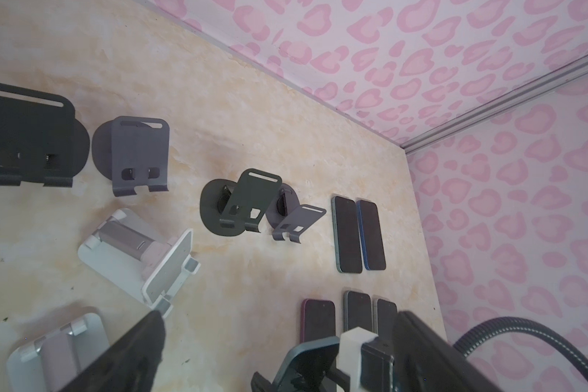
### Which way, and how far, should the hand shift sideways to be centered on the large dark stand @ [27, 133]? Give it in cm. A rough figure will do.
left: 22 cm

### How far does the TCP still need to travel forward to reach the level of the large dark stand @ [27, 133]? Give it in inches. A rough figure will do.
approximately 6 in

